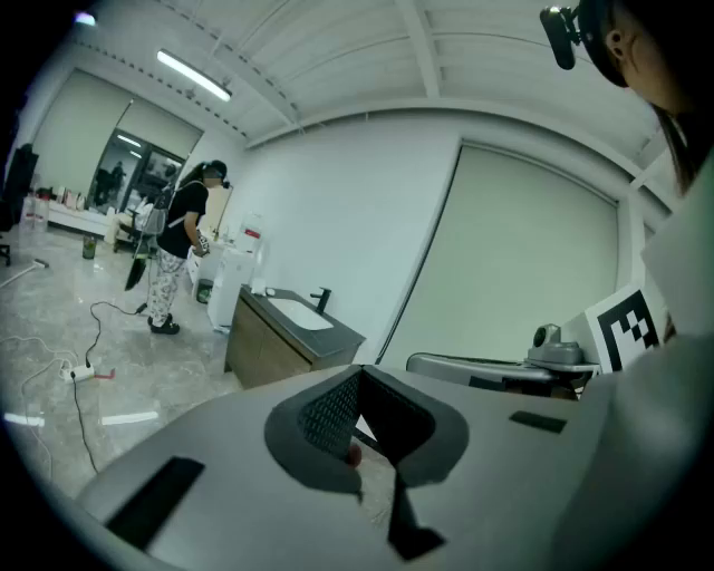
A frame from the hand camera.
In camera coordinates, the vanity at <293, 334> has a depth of 73.7 centimeters.
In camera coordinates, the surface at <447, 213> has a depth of 114.4 centimeters.
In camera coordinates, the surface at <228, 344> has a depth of 102.8 centimeters.
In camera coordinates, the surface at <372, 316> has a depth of 111.6 centimeters.
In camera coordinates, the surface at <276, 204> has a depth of 176.1 centimeters.
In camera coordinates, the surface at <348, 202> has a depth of 131.9 centimeters.
